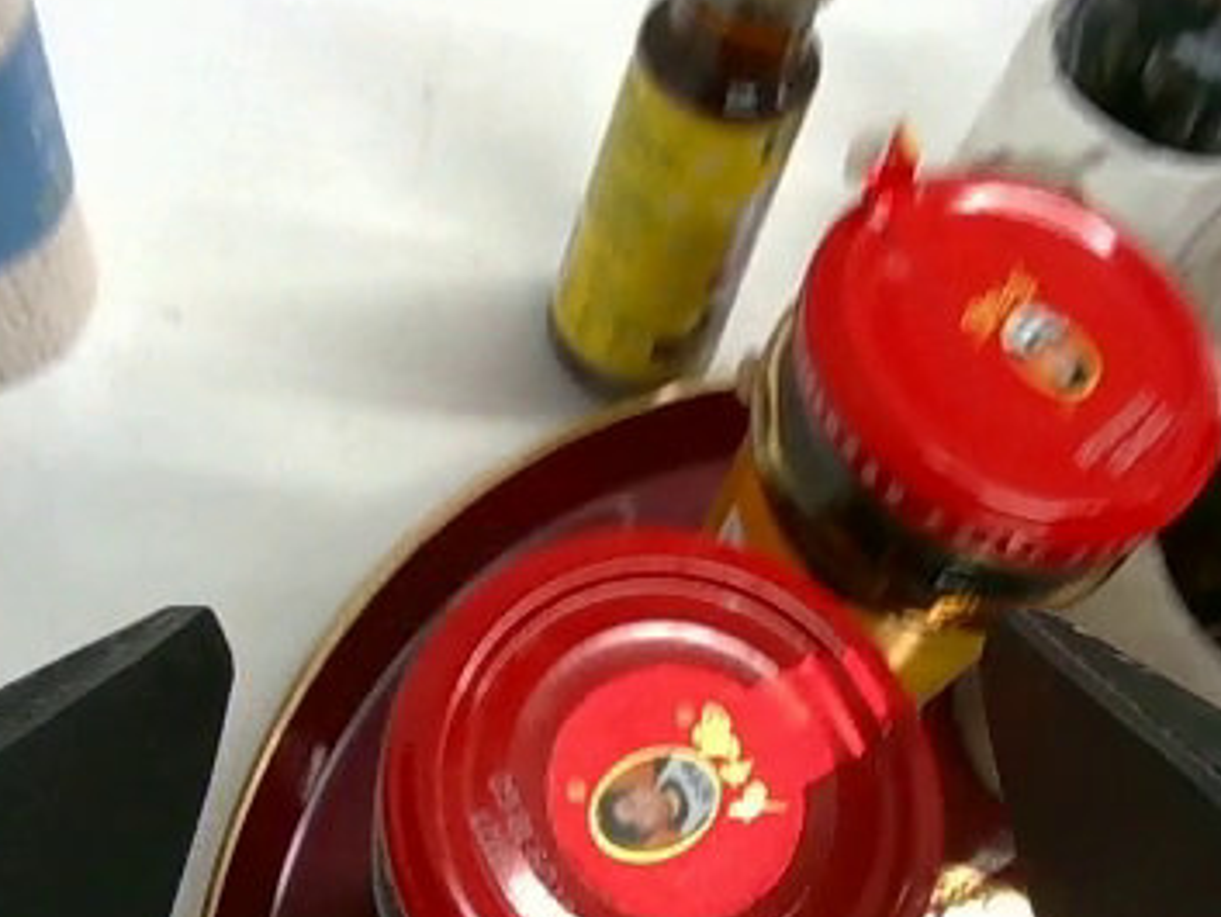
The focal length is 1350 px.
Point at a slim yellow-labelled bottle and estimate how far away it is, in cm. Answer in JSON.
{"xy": [724, 70], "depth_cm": 25.2}
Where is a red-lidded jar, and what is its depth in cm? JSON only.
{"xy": [662, 832], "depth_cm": 15.1}
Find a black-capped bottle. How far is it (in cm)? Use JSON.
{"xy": [1170, 57], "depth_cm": 28.5}
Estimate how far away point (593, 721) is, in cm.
15.5
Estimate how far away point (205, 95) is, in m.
0.361
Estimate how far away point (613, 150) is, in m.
0.280
